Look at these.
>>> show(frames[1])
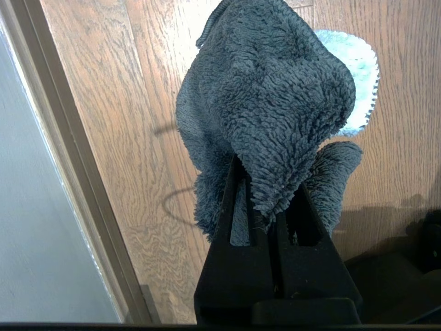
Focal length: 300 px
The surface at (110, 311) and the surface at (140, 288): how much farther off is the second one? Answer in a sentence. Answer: The camera's distance to the surface at (140, 288) is greater than its distance to the surface at (110, 311) by 8.5cm.
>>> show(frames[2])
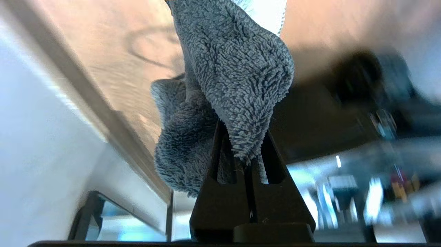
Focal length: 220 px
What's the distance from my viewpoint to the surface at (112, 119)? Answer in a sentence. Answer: Looking through the camera, the surface at (112, 119) is about 55.3cm away.
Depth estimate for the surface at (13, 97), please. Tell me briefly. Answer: The depth of the surface at (13, 97) is 32.1cm.
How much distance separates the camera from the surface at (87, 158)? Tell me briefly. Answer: The surface at (87, 158) lies at roughly 47.1cm from the camera.
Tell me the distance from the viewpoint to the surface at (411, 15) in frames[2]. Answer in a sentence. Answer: The distance between the lens and the surface at (411, 15) in frames[2] is 41.0cm.
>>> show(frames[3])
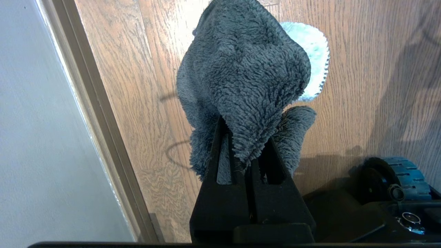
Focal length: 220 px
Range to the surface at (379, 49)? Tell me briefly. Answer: The camera depth at the surface at (379, 49) is 43.0cm.
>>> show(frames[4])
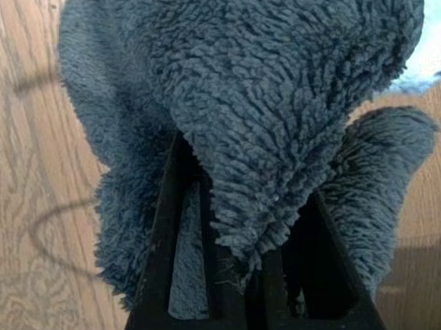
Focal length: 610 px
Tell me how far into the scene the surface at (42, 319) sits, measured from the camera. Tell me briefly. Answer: The surface at (42, 319) lies at roughly 56.5cm from the camera.
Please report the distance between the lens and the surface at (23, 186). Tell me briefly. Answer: The camera is separated from the surface at (23, 186) by 50.9cm.
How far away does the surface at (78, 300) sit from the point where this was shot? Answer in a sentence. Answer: Along the camera's viewing axis, the surface at (78, 300) is 55.8cm out.
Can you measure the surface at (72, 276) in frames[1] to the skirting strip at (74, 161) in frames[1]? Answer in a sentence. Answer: Measured in 3D, the distance from the surface at (72, 276) in frames[1] to the skirting strip at (74, 161) in frames[1] is 17.4cm.
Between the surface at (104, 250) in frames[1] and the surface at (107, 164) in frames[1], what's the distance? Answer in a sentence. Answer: Going straight from the surface at (104, 250) in frames[1] to the surface at (107, 164) in frames[1] covers 14.5cm.
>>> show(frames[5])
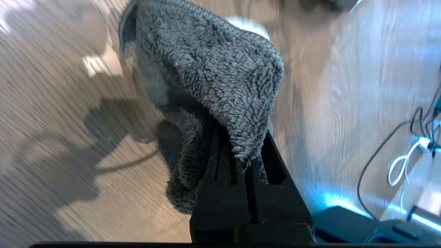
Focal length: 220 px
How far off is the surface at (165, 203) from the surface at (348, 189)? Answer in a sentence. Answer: The Euclidean distance from the surface at (348, 189) to the surface at (165, 203) measures 60.3cm.
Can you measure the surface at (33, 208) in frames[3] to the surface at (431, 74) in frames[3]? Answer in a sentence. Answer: Between the surface at (33, 208) in frames[3] and the surface at (431, 74) in frames[3], the distance is 73.7cm.
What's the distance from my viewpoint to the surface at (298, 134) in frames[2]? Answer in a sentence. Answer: From the lens, the surface at (298, 134) in frames[2] is about 40.0cm away.
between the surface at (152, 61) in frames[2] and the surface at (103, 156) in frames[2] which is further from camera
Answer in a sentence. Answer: From the camera's viewpoint, the farther of the surface at (152, 61) in frames[2] and the surface at (103, 156) in frames[2] is the surface at (103, 156) in frames[2].
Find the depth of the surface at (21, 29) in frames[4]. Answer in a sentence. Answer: Judging by eye, the surface at (21, 29) in frames[4] is 45.7cm from the camera.
